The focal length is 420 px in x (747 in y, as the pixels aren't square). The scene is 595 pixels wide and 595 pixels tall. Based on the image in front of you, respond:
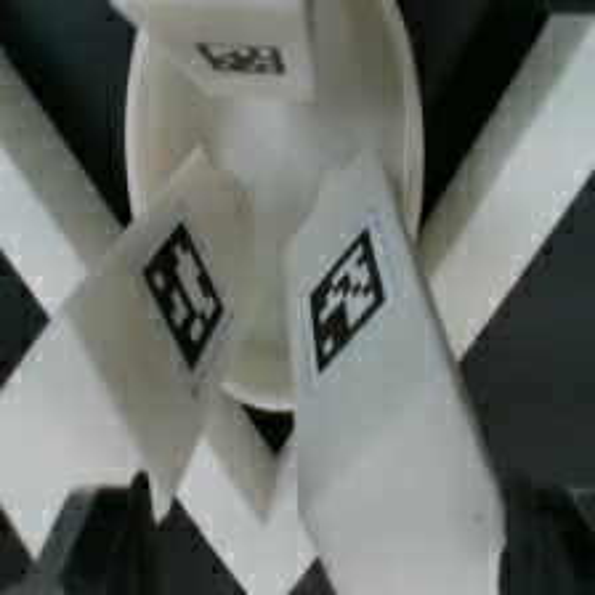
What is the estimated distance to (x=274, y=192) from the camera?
16.3 cm

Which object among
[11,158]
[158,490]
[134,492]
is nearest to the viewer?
[134,492]

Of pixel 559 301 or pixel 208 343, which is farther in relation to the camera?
pixel 559 301

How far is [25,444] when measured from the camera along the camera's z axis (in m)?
0.098

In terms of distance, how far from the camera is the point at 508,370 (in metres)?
0.179

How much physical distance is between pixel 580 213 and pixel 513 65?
0.144 feet

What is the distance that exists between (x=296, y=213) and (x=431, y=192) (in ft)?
0.176

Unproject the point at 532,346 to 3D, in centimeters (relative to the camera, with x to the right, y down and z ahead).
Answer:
(9.7, 1.3, 17.6)

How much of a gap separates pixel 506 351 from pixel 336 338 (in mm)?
107

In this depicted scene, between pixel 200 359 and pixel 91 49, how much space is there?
0.097 metres

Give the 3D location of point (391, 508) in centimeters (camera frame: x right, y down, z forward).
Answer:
(1.8, 2.5, 8.5)

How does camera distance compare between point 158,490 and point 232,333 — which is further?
point 232,333

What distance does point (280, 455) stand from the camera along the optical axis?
191 millimetres

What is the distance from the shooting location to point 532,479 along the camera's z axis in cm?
18.9

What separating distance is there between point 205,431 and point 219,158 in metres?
0.060

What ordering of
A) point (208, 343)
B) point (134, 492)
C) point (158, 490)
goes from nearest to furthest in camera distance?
point (134, 492) → point (158, 490) → point (208, 343)

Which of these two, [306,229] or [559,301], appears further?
[559,301]

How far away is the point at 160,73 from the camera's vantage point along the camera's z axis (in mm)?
146

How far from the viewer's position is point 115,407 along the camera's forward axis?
0.312ft

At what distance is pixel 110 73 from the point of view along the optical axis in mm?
167

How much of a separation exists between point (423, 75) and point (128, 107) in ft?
0.345

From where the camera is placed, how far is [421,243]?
0.161 metres

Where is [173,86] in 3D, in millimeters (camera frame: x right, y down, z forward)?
(-46, -42, 153)
